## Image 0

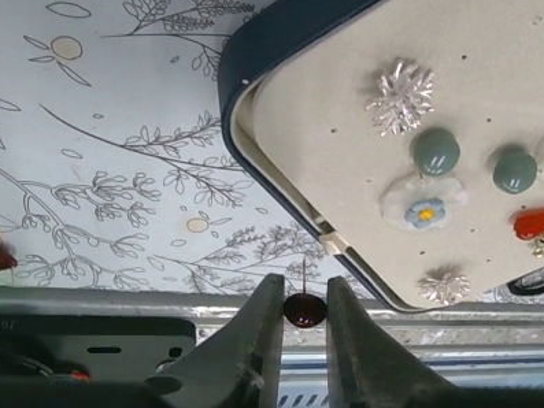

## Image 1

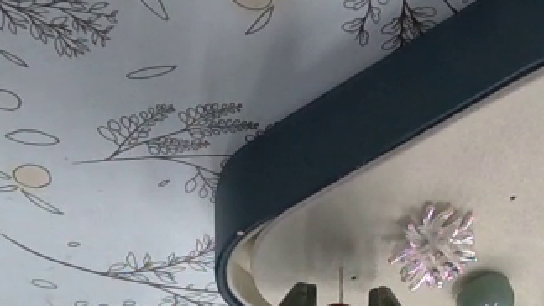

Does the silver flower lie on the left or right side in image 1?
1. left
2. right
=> 2
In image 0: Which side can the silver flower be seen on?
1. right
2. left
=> 1
